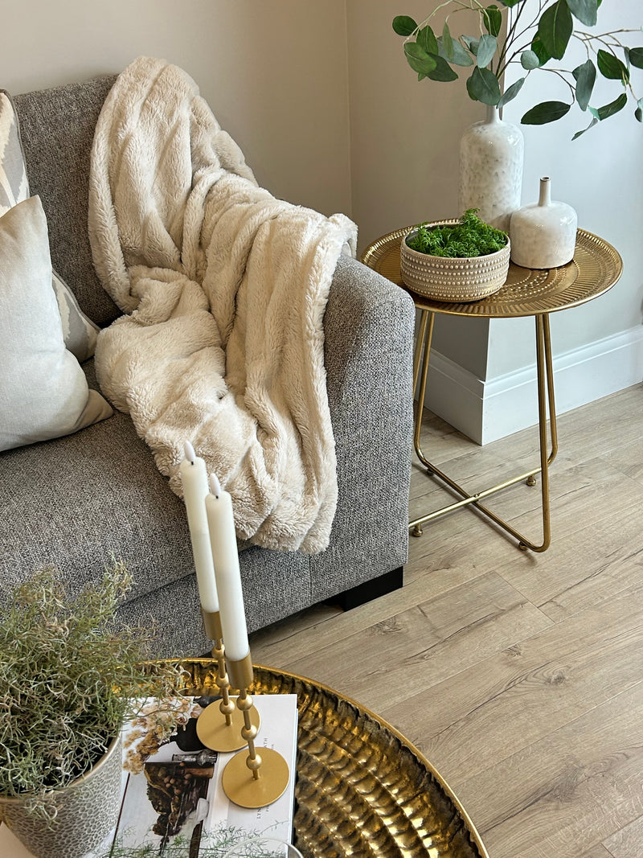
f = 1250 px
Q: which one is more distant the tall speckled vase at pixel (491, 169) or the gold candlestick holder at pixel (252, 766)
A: The tall speckled vase sits farther back.
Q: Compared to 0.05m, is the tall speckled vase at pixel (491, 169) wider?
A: yes
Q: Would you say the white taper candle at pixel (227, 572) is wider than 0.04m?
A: no
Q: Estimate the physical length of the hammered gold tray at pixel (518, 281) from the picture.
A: It's about 0.44m long.
